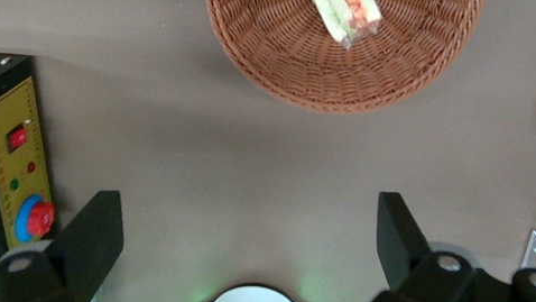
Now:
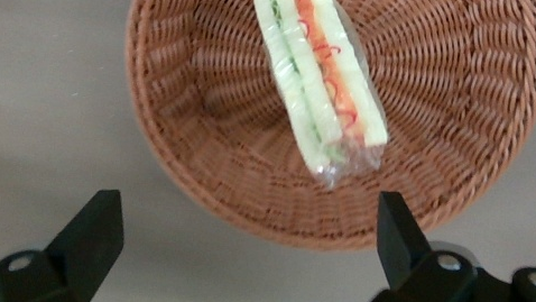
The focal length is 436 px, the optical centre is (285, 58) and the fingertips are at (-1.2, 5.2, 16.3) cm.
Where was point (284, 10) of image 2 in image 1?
out of view
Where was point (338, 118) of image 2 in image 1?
[349, 7]
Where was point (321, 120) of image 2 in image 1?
[339, 9]
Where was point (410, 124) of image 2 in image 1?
[401, 21]
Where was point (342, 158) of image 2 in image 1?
[354, 30]
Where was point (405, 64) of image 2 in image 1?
out of view
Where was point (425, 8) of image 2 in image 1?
out of view
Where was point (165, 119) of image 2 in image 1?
[233, 31]
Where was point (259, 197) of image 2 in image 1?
[300, 81]
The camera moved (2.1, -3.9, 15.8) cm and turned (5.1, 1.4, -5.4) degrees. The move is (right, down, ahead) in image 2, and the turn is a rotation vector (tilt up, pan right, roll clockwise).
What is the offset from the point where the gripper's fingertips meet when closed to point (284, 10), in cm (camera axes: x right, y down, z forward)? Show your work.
Same point in image 1: out of view, so can't triangulate
Estimated depth ≈ 28.2 cm
Right of the camera = (x - centre x) · depth / focal length = (284 - 285) · 28.2 / 436 = -0.1 cm
Down from the camera = (y - centre y) · depth / focal length = (10 - 58) · 28.2 / 436 = -3.1 cm
From the fingertips = (right, down, depth) - fingertips = (-0.1, -3.1, 28.2) - (-1.2, 5.2, 16.3) = (1.1, -8.3, 11.9) cm
Between the fingers? no
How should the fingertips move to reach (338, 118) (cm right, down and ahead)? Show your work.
Same point in image 1: (349, 7)
Lens distortion: small
Corrected for the turn = (349, 7) rotated by (-5.1, -1.4, 5.4) degrees = (340, 52)
Disparity in y = 52 - 118 = -66 px
Pixels from centre = 52 - 58 = -6 px
Depth = (focal length · move down - pixels from centre · move ahead) / disparity = (436 · (-3.9) - (-6) · 15.8) / (-66) = (-1700.4 - (-94.8)) / (-66) = -1605.6 / (-66) = 24.3 cm
Right of the camera = (x - centre x) · depth / focal length = (338 - 285) · 24.3 / 436 = 3.0 cm
Down from the camera = (y - centre y) · depth / focal length = (118 - 58) · 24.3 / 436 = 3.3 cm
From the fingertips = (right, down, depth) - fingertips = (3.0, 3.3, 24.3) - (-1.2, 5.2, 16.3) = (4.2, -1.9, 8.0) cm
Between the fingers? no
